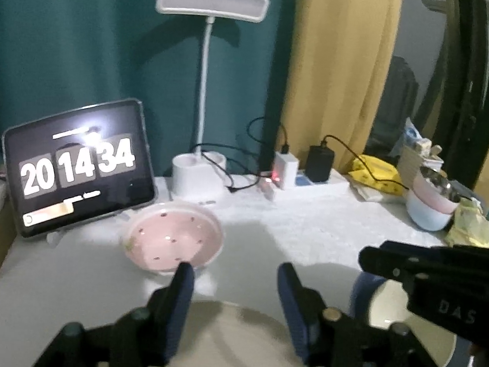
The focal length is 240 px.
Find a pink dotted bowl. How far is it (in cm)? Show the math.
Location: (164, 235)
Edges: (123, 244), (222, 228)
Apparent size = sqrt((222 - 123)**2 + (244 - 228)**2) = 100 px
Physical size ~ 11.8 cm
Depth = focal length * physical size / apparent size = 240 * 11.8 / 100 = 28.3 cm
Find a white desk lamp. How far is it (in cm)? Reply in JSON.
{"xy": [197, 180], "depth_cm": 38.4}
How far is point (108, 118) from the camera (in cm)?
32.0
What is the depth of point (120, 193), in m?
0.343
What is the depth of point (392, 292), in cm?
19.8
